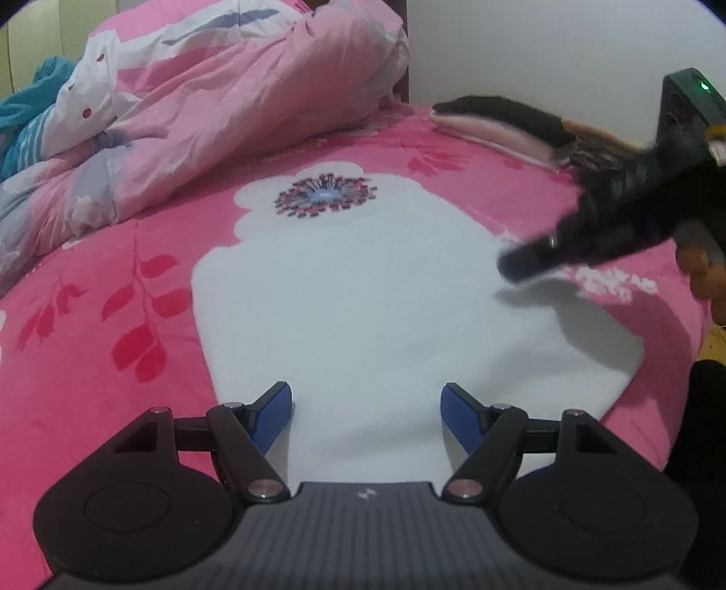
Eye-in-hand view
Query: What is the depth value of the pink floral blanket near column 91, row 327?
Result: 26.7 centimetres.
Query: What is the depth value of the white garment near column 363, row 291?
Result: 22.9 centimetres.
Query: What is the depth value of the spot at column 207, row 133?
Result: 41.3 centimetres.
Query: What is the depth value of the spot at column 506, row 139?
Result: 54.2 centimetres.
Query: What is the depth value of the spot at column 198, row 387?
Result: 21.2 centimetres.
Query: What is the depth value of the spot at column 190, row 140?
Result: 41.6 centimetres.
